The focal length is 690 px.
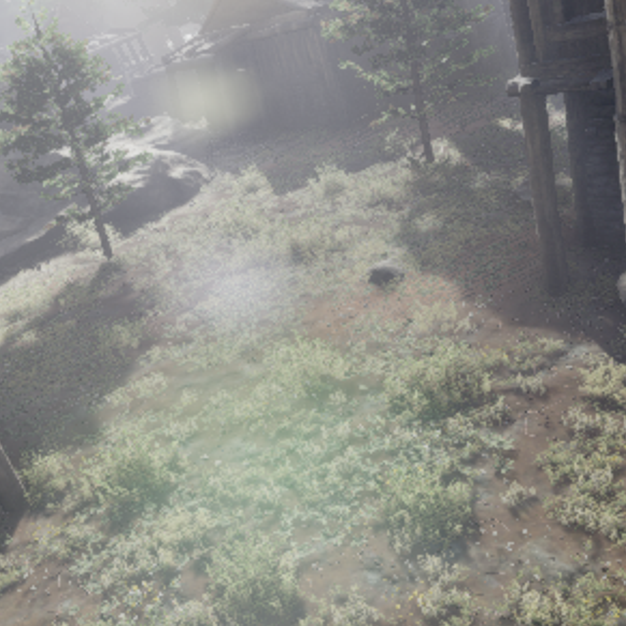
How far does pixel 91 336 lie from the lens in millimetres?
16965

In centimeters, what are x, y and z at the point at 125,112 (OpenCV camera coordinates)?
(-1239, -1325, 4286)

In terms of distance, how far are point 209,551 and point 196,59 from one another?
87.6ft

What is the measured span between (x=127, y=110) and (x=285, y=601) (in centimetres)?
3934

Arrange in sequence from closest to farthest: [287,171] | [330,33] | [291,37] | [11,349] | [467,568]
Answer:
[467,568] → [11,349] → [330,33] → [287,171] → [291,37]

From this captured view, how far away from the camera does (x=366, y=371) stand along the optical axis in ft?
44.1

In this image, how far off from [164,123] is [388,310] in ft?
69.3

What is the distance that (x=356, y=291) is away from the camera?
16.4m

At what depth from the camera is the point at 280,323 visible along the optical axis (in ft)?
51.8

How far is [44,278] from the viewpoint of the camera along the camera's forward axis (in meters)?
21.3

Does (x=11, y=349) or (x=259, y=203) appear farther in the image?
(x=259, y=203)

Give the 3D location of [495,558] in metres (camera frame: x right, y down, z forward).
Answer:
(2.10, 2.81, 9.43)

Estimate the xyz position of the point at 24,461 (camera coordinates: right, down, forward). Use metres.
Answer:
(-5.25, 2.61, 12.56)

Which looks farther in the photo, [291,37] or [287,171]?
[291,37]

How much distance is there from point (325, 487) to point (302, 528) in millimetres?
841

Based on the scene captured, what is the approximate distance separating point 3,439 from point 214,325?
5.11 meters

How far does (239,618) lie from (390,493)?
277 centimetres

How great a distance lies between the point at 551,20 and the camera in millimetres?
11742

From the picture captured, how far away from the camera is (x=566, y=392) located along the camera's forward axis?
12006mm

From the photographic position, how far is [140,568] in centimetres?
1023

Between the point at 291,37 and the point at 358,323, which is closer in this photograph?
the point at 358,323

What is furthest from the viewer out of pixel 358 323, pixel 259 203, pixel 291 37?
pixel 291 37

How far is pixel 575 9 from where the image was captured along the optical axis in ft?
42.7
